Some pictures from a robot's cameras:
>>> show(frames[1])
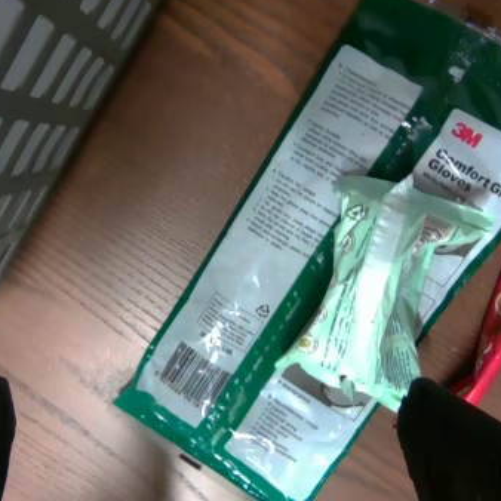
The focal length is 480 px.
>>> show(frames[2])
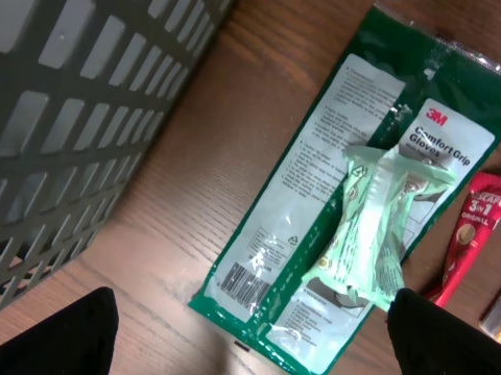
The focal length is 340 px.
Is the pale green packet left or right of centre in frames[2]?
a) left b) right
b
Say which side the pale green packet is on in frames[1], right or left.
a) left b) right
b
